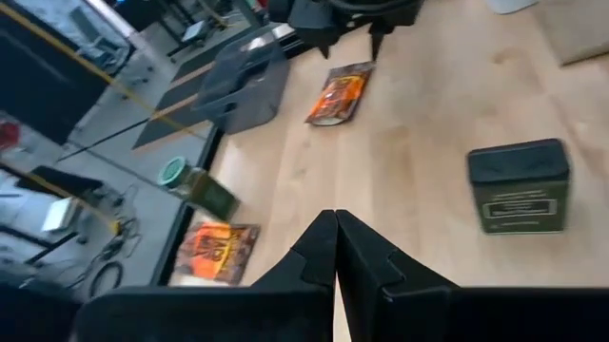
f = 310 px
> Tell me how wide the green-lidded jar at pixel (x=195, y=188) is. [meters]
0.048 m.
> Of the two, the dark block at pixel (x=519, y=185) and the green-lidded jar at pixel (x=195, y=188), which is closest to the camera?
The dark block.
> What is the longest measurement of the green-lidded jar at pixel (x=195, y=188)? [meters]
0.111 m.
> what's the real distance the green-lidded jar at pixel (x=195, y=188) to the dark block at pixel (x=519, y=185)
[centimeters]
34.8 cm.
